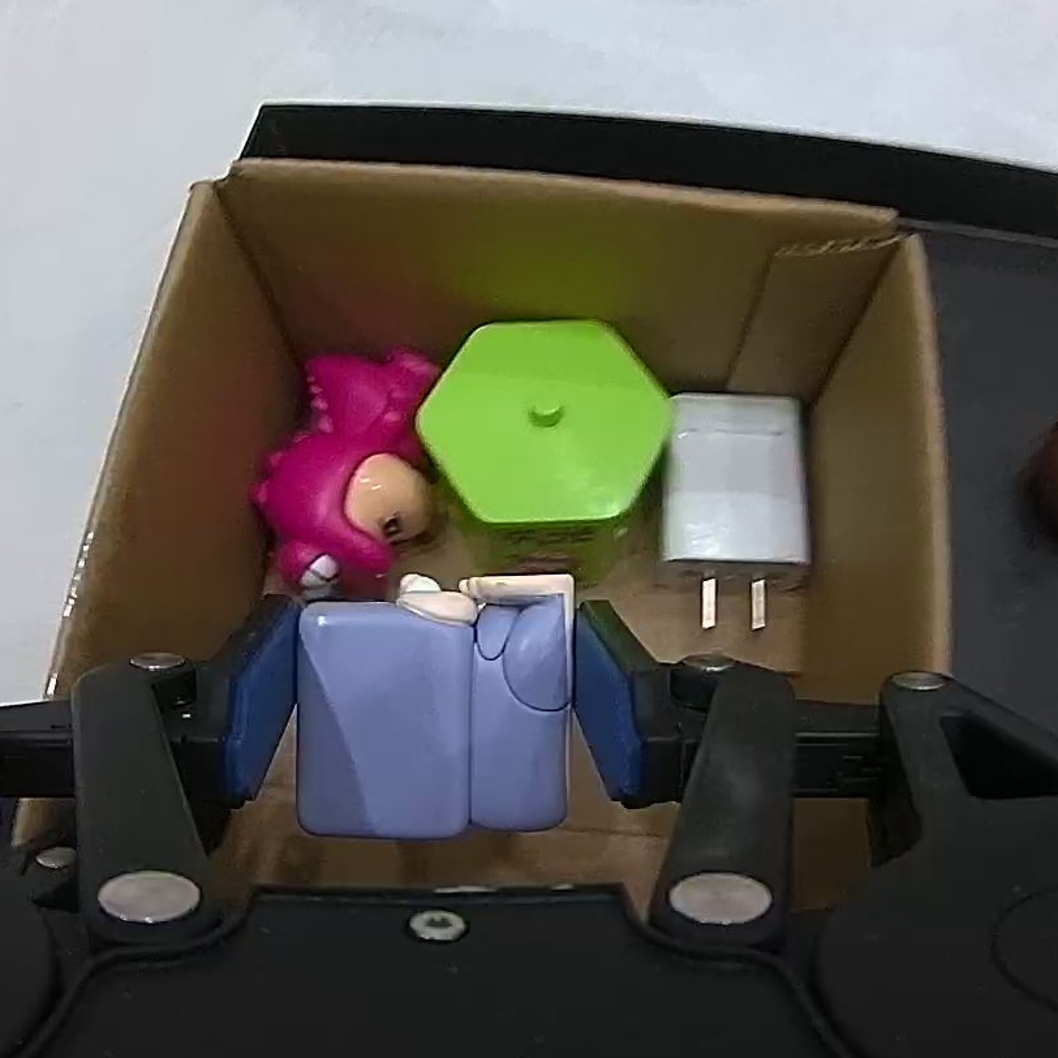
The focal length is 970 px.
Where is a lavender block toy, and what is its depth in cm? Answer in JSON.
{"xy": [431, 722], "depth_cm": 12.6}
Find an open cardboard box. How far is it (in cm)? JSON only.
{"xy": [878, 383], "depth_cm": 19.0}
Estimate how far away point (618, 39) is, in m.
0.347
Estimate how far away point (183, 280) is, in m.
0.193
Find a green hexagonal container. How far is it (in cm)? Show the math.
Position in the image: (540, 437)
Opposite edges: (416, 419), (668, 431)
Apparent size = √((668 − 416)² + (431 − 419)²) = 252 px
Physical size ≈ 5.6 cm
Distance = focal length × physical size ÷ apparent size = 970 × 5.6 ÷ 252 = 21.6 cm
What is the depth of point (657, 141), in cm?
28.7
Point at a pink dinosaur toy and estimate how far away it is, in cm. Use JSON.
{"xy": [339, 482], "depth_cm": 22.6}
